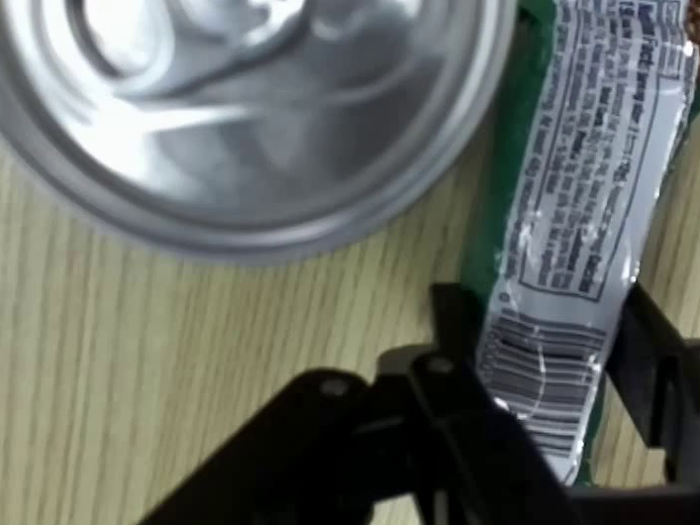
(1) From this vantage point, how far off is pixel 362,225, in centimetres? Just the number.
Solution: 7.3
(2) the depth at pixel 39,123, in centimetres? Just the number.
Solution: 7.2
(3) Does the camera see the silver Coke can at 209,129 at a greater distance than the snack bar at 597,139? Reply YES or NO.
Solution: NO
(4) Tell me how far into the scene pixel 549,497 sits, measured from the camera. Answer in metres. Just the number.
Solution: 0.083
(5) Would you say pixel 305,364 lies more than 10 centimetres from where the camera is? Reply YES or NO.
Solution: YES
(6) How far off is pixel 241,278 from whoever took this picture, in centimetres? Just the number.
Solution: 18.2
